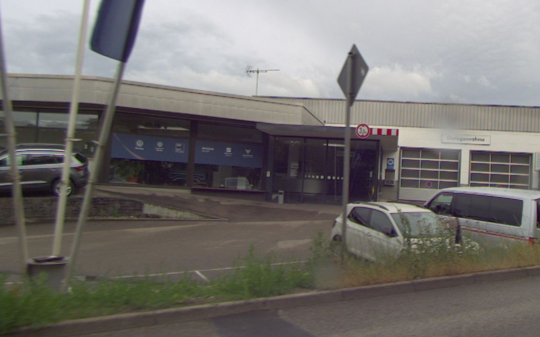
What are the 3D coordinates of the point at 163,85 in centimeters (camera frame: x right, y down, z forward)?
(-424, -323, 2114)

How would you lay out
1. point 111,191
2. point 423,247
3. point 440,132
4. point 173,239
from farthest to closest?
point 440,132 > point 111,191 > point 173,239 > point 423,247

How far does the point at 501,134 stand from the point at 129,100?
19.6m

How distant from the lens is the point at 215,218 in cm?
1851

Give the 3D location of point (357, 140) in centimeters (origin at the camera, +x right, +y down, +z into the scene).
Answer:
(373, -114, 2088)

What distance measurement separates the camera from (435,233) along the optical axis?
761cm

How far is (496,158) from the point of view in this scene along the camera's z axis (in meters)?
27.3

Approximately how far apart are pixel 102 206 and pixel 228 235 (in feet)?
20.2

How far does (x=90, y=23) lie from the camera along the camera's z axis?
574cm

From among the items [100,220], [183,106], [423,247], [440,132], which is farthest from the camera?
[440,132]

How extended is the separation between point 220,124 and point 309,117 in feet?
18.0

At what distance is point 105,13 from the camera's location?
6.07 m

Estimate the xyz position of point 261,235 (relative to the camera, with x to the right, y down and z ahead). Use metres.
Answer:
(-0.23, 1.96, 15.34)

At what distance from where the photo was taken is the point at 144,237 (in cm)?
1501

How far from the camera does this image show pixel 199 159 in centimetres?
2337

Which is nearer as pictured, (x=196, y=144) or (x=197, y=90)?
(x=197, y=90)

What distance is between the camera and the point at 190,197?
21516mm

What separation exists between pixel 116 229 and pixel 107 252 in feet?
10.6

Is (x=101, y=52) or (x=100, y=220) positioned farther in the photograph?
(x=100, y=220)

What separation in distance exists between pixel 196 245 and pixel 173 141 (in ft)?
32.2

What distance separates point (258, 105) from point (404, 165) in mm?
10693

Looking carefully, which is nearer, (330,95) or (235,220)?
(235,220)

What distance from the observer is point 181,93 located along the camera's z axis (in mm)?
21323
